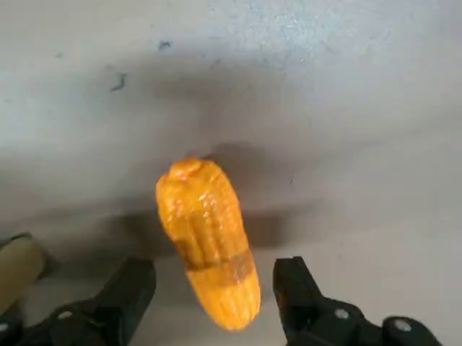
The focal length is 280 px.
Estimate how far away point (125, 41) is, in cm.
15.6
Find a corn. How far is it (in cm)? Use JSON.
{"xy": [199, 212], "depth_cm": 14.9}
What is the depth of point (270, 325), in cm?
23.5
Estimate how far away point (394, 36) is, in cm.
15.1
